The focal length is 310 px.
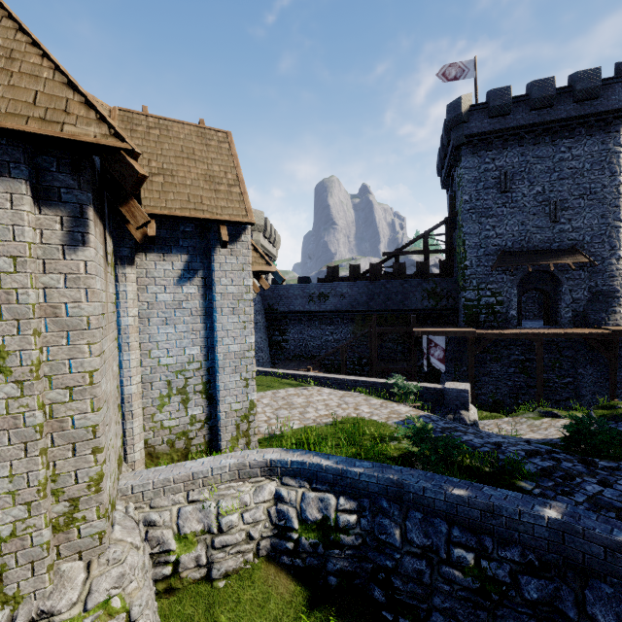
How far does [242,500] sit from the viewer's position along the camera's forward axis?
6086mm

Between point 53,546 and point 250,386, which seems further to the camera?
point 250,386

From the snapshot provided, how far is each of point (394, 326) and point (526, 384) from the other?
10260 mm

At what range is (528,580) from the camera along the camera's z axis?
4.57 meters

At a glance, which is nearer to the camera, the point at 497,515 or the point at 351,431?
the point at 497,515

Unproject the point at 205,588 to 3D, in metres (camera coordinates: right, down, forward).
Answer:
(-1.87, 4.93, 5.52)

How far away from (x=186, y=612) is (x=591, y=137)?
31548 millimetres

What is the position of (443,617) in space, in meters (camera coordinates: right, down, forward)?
(2.09, 4.83, 4.90)

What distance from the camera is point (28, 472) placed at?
3.79m

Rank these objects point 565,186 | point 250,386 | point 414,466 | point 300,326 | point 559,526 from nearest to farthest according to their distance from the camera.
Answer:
point 559,526, point 414,466, point 250,386, point 565,186, point 300,326

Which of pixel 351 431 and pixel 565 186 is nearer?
pixel 351 431

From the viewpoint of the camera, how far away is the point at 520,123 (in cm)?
2205

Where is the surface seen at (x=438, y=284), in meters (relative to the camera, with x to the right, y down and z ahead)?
(10.85, -2.27, 26.41)

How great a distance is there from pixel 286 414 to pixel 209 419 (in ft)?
11.5

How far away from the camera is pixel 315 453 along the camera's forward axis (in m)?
6.72

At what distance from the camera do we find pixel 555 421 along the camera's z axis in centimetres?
1482

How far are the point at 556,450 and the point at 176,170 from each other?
12.3 m

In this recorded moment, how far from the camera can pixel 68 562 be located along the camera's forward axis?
4.14m

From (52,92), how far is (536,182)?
27.5 m

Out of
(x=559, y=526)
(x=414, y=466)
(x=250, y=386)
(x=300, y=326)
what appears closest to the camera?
(x=559, y=526)

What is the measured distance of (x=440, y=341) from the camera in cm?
2228

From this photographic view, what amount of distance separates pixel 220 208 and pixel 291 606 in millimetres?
8228

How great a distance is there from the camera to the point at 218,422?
7.80 metres
